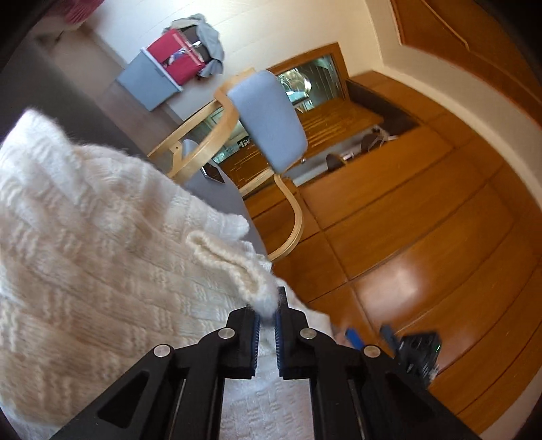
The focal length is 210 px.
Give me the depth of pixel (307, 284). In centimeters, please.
120
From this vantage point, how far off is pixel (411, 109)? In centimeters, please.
135
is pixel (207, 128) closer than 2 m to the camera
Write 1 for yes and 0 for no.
0
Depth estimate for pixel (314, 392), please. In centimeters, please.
5
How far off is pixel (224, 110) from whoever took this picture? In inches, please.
17
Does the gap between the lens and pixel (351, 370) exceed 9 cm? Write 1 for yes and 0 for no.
0
